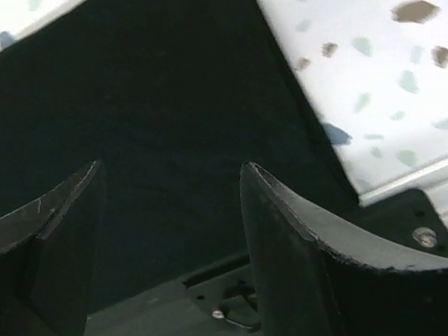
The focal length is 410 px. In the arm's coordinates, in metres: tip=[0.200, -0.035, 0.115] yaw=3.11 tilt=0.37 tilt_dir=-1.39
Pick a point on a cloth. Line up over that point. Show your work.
Cloth: at (147, 72)
Going straight down, the gripper lands at: (188, 64)
Error right in the picture ≈ -0.024 m
Error up in the picture ≈ -0.006 m
Picture right, in the arm's axes = (cos(yaw), sin(yaw)) = (cos(3.11), sin(3.11)) = (-1.000, 0.032)
Picture up, in the arm's axes = (-sin(yaw), cos(yaw)) = (-0.032, -1.000)
Move = error right * picture right + error up * picture up = -0.024 * (-1.000, 0.032) + (-0.006) * (-0.032, -1.000) = (0.024, 0.005) m
Goal = tip + move = (0.200, -0.035) + (0.024, 0.005) = (0.224, -0.030) m
Length of the move = sqrt(0.024^2 + 0.005^2) = 0.025 m
Already lined up (within 0.02 m)? 0.025 >= 0.02, so no
